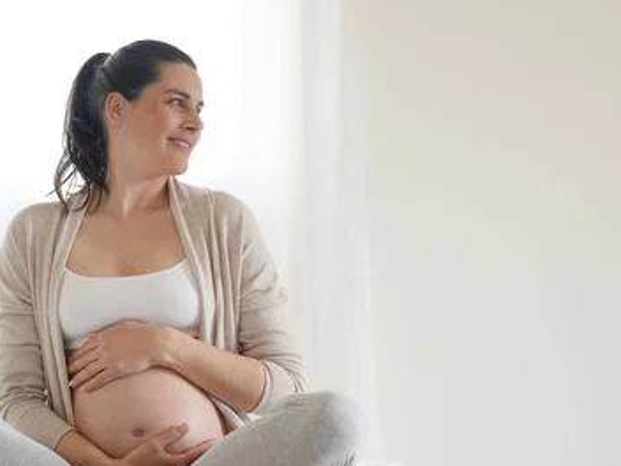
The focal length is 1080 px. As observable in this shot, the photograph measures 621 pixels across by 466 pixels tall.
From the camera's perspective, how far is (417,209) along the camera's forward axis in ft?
9.10

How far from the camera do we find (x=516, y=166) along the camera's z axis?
110 inches

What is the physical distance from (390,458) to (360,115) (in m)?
0.86

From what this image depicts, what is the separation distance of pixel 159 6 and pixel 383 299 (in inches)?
36.7

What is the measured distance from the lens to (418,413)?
8.99 feet

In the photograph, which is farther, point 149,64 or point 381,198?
point 381,198

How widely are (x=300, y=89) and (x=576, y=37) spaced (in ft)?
2.38

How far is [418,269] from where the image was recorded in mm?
2759

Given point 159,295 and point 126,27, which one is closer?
point 159,295

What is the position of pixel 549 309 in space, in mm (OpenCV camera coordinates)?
(602, 194, 2757)

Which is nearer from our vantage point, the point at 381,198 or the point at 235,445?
the point at 235,445

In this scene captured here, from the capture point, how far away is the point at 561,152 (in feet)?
9.18

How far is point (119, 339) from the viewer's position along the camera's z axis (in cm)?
179

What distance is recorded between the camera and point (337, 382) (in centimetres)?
264

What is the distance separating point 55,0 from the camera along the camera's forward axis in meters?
2.70

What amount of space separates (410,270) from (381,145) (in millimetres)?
328

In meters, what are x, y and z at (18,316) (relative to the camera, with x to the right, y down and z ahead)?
(-0.52, 0.15, 1.92)

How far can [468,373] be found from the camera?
2.74m

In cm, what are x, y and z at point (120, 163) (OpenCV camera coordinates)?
(-36, -13, 202)

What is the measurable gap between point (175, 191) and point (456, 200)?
98 cm

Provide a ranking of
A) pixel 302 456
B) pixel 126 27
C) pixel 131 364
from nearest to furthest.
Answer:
1. pixel 302 456
2. pixel 131 364
3. pixel 126 27

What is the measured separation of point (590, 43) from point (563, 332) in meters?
0.75

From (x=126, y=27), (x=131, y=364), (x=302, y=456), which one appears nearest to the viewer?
(x=302, y=456)
